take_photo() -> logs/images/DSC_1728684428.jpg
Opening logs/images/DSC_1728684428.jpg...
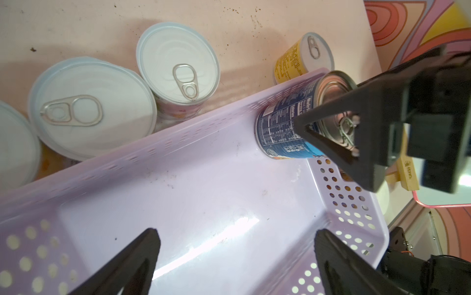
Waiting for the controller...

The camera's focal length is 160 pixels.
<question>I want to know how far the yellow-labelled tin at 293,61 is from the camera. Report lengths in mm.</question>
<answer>244</answer>
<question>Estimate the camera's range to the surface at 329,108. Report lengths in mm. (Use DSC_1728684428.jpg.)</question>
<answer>123</answer>
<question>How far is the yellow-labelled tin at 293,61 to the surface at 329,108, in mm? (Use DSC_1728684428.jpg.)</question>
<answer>152</answer>
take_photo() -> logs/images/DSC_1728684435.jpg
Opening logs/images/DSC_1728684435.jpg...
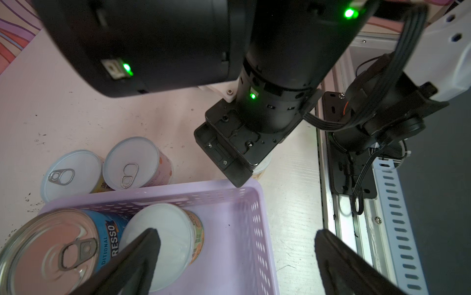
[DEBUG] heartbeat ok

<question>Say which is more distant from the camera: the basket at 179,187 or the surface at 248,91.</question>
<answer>basket at 179,187</answer>
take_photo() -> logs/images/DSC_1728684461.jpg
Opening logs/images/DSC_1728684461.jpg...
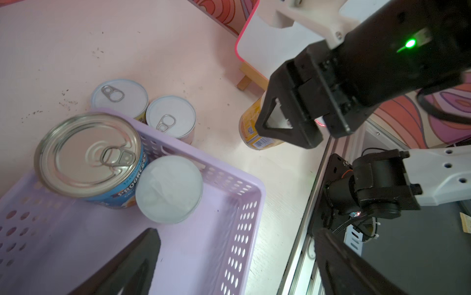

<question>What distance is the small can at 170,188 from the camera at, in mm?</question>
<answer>194</answer>
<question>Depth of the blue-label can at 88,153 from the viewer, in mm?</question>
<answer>166</answer>
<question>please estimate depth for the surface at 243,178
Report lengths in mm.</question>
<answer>233</answer>
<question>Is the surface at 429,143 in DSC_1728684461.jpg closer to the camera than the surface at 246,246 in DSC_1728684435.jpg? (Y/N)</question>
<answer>N.</answer>
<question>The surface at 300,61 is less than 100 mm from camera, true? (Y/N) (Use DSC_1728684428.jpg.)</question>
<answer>N.</answer>
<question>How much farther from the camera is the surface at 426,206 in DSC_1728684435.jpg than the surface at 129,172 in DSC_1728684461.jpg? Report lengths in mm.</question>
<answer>99</answer>
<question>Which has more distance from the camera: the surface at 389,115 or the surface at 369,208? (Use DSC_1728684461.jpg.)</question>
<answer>surface at 389,115</answer>
